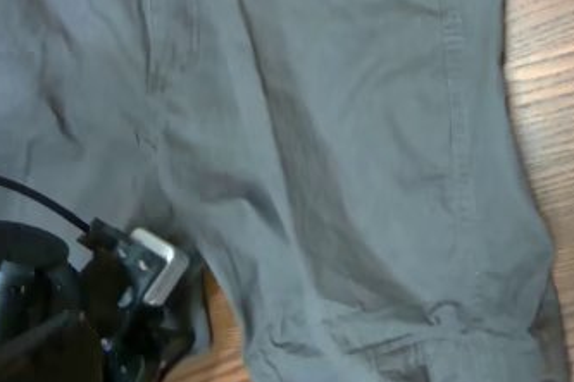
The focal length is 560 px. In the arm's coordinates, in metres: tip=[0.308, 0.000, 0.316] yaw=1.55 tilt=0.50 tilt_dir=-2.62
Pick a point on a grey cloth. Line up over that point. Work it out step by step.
Grey cloth: pixel (224, 0)
Going straight down, the gripper lands at: (482, 187)
Offset right in the picture ≈ -0.213 m
Offset up in the picture ≈ 0.150 m
Picture right, in the arm's axes = (cos(yaw), sin(yaw)) = (cos(1.55), sin(1.55)) = (0.021, 1.000)
Picture up, in the arm's axes = (-sin(yaw), cos(yaw)) = (-1.000, 0.021)
Move = offset right · picture right + offset up · picture up = -0.213 · (0.021, 1.000) + 0.150 · (-1.000, 0.021) = (-0.154, -0.210) m
Target = tip + move = (0.308, 0.000) + (-0.154, -0.210) = (0.154, -0.210) m
Distance to move = √((-0.154)² + (-0.210)²) = 0.260 m
Lined up already (within 0.02 m)? 0.260 ≥ 0.02, so no
